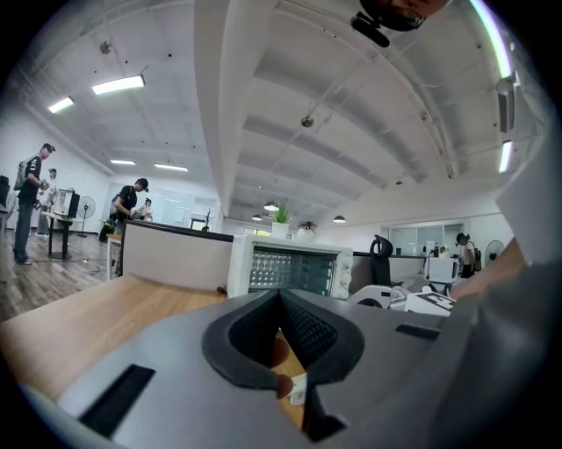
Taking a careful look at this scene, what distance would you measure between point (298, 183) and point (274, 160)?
137.2 centimetres

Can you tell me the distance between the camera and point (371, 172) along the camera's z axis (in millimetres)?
3786

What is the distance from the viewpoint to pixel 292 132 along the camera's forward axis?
9.470 ft

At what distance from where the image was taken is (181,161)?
3828 millimetres

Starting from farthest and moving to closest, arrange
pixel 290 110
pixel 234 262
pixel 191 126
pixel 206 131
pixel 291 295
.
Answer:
1. pixel 191 126
2. pixel 290 110
3. pixel 206 131
4. pixel 234 262
5. pixel 291 295

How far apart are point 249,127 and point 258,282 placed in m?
3.442

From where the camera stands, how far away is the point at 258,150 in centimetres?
357.5

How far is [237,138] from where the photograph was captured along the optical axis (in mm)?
2916

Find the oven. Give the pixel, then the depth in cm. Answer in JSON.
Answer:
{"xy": [290, 267], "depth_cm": 63.1}

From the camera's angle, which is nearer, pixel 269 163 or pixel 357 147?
pixel 357 147

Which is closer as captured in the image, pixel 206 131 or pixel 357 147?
pixel 206 131

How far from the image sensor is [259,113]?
2.387m

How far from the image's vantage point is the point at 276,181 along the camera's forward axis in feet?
16.117

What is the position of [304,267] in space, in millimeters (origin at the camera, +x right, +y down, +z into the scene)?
(129, 204, 609)

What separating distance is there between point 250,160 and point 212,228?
2.689m

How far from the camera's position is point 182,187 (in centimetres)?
428.5

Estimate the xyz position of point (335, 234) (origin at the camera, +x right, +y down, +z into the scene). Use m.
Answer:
(2.909, 0.463, 6.245)

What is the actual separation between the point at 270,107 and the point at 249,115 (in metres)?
0.526
